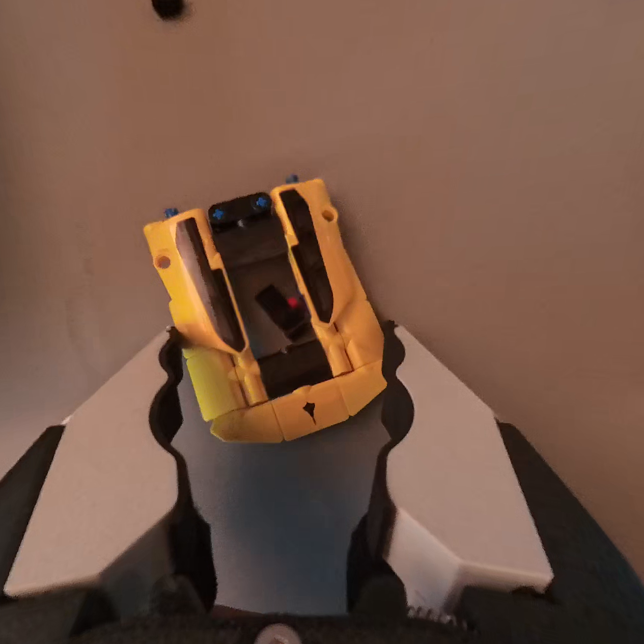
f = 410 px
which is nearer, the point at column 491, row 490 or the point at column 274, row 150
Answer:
Looks like the point at column 491, row 490.
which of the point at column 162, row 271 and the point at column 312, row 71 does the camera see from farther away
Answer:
Probably the point at column 312, row 71.
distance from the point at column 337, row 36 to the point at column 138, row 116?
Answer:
Somewhere around 9.4 cm.
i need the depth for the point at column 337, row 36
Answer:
Roughly 19.7 cm.
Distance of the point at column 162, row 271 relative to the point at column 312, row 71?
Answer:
Just about 11.4 cm.
